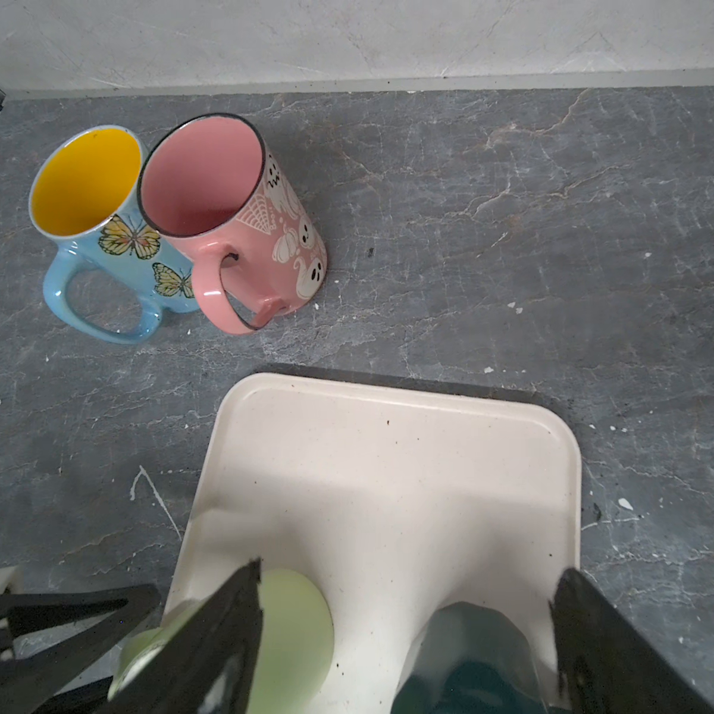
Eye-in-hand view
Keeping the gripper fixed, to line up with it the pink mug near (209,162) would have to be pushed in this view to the right.
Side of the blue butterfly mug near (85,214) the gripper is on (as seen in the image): right
